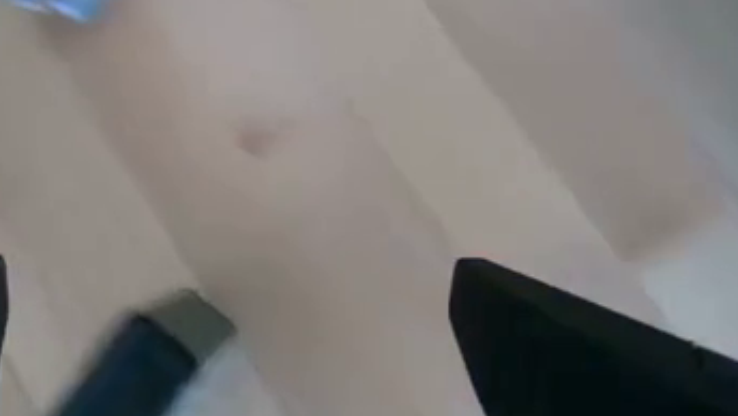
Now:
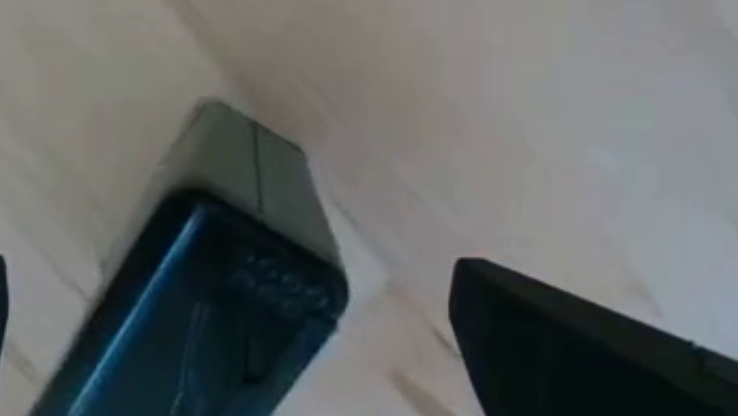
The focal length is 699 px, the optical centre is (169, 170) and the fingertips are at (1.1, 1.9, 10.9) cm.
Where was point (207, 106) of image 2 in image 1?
[181, 290]
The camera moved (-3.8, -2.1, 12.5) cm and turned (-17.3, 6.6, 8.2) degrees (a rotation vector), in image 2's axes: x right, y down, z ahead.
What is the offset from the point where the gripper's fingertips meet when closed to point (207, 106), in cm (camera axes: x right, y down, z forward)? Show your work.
In image 1: (181, 290)
Lens distortion: small
With the camera's turn undone = (181, 290) rotated by (17.3, -6.6, -8.2) degrees = (102, 81)
Disparity in x = 102 - 207 = -105 px
Pixels from centre = 102 - 169 = -67 px
Depth = (focal length * move right - pixels from centre * move ahead) / disparity = (699 * (-3.8) - (-67) * 12.5) / (-105) = (-2656.2 - (-837.5)) / (-105) = -1818.7 / (-105) = 17.3 cm
Right of the camera = (x - centre x) * depth / focal length = (207 - 169) * 17.3 / 699 = 0.9 cm
Down from the camera = (y - centre y) * depth / focal length = (106 - 170) * 17.3 / 699 = -1.6 cm
From the fingertips = (right, down, depth) - fingertips = (0.9, -1.6, 17.3) - (1.1, 1.9, 10.9) = (-0.2, -3.5, 6.4) cm
Would closing now pinch that exact spot? no
